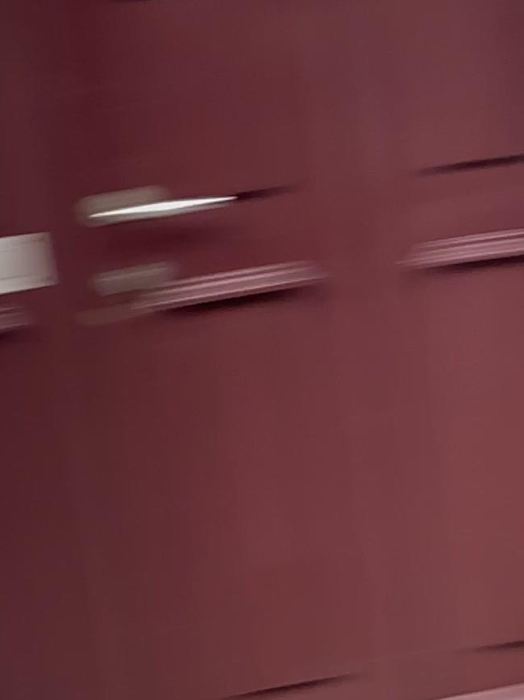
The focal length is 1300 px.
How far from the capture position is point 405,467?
6.83 ft

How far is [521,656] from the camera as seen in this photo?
86.6 inches

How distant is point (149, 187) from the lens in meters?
1.92

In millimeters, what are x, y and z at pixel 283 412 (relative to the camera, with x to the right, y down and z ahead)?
(34, 97, 2038)

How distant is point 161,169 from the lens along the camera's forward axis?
6.29 ft

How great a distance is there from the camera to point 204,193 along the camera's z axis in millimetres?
1936

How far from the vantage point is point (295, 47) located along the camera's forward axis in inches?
74.3

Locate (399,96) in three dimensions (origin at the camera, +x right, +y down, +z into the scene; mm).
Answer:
(205, -381, 1921)

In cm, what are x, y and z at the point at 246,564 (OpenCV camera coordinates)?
(-2, 34, 210)

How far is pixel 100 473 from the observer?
2.03 metres

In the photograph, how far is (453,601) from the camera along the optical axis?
7.10ft

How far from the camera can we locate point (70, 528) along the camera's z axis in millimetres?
2053
